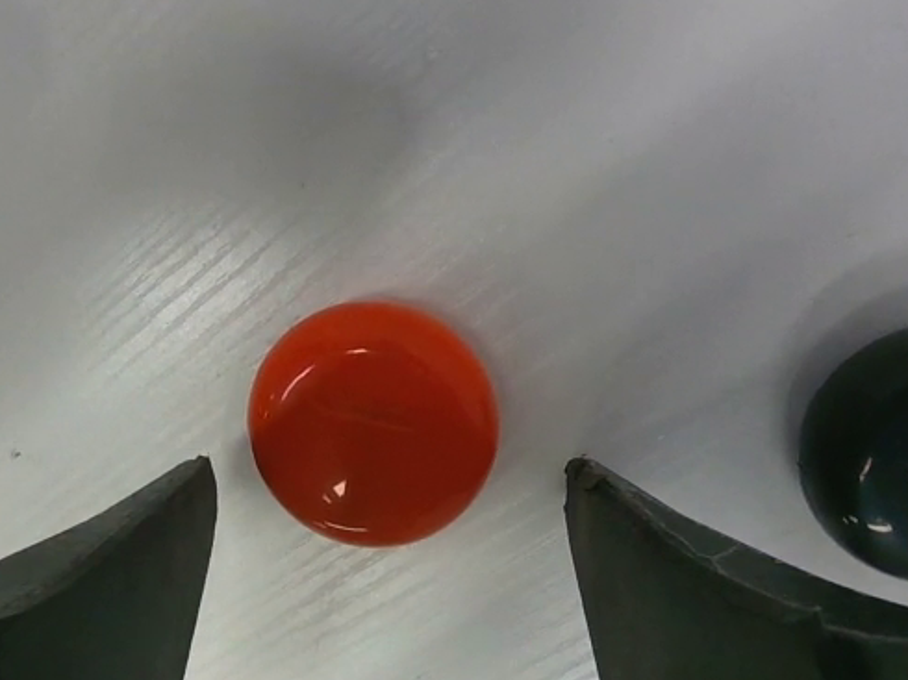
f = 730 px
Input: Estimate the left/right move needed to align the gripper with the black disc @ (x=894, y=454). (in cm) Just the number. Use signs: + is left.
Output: -9
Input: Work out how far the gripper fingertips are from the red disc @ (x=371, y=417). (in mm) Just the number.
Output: 21
